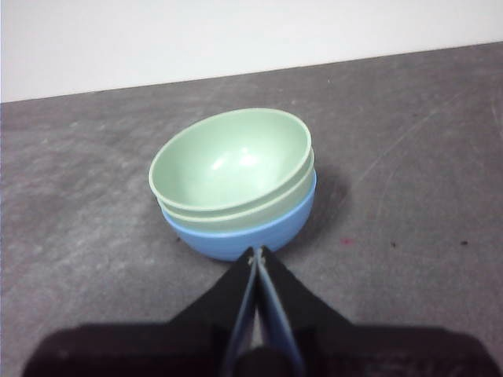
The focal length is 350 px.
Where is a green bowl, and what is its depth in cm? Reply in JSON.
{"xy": [236, 159], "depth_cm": 35.4}
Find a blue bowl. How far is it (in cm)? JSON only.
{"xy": [225, 245], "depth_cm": 26.0}
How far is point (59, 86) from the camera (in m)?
0.866
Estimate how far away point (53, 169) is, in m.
0.531
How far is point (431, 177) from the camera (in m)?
0.358
